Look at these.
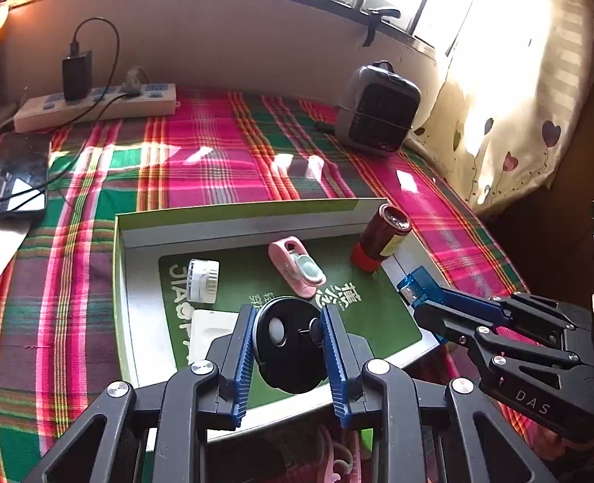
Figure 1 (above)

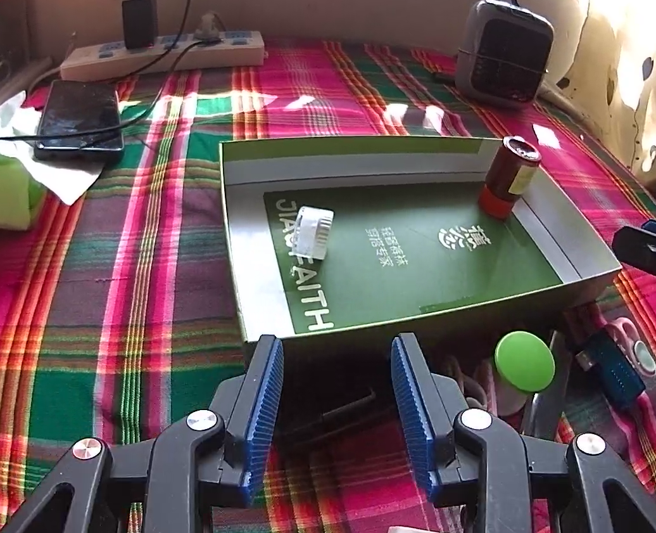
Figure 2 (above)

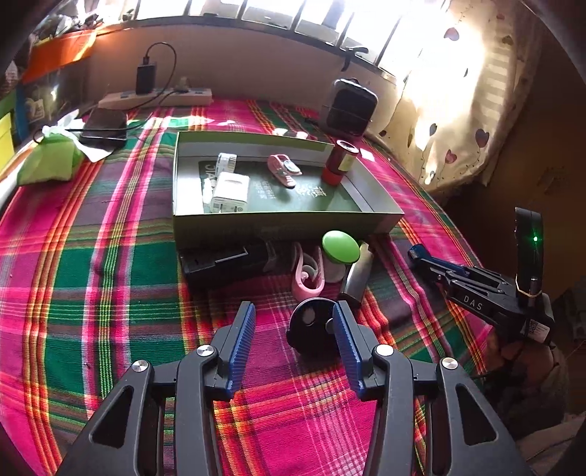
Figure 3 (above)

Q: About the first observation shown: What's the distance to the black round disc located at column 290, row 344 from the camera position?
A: Around 10.4cm.
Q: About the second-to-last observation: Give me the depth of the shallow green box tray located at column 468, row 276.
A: I'd estimate 23.2cm.
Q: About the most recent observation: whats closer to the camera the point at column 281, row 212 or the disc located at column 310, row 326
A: Looks like the disc located at column 310, row 326.
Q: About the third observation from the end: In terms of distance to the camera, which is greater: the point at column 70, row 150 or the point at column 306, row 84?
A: It's the point at column 306, row 84.
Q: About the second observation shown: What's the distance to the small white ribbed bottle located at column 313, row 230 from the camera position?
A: 20.5cm, roughly.
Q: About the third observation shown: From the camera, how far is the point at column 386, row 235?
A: Around 26.3cm.
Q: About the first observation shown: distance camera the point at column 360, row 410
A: Somewhere near 6.6cm.
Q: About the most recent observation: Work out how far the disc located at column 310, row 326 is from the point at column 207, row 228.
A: About 9.7cm apart.
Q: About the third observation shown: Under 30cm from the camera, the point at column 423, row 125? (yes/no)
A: no
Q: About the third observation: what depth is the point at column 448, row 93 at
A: 45.5cm, roughly.
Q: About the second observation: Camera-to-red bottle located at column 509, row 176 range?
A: The red bottle located at column 509, row 176 sits about 24.6cm away.
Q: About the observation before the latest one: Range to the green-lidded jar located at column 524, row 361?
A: Maybe 16.3cm.
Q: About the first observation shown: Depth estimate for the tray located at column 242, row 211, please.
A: Roughly 20.9cm from the viewpoint.
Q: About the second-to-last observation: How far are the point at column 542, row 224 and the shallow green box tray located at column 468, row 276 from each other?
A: Roughly 10.5cm.
